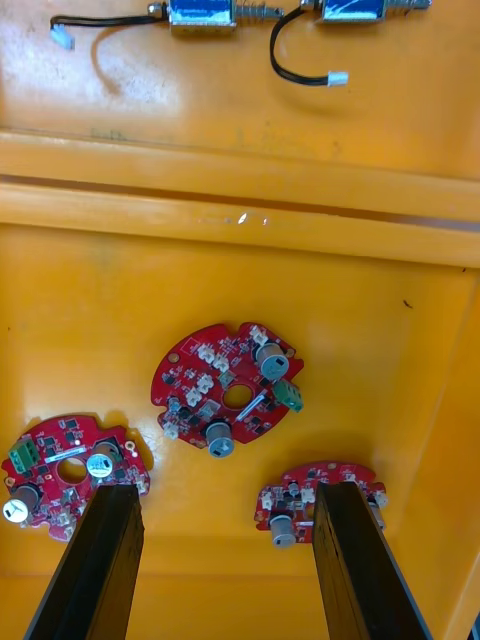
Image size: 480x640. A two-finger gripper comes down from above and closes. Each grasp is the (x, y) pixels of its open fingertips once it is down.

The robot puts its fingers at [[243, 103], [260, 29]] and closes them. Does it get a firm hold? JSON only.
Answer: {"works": false, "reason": "misses"}

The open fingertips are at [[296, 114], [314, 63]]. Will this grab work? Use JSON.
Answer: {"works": true}

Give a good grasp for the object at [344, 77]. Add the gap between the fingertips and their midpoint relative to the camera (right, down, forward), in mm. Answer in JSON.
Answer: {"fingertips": [[282, 116], [313, 53]], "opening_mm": 31, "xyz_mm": [33, -109, 189]}

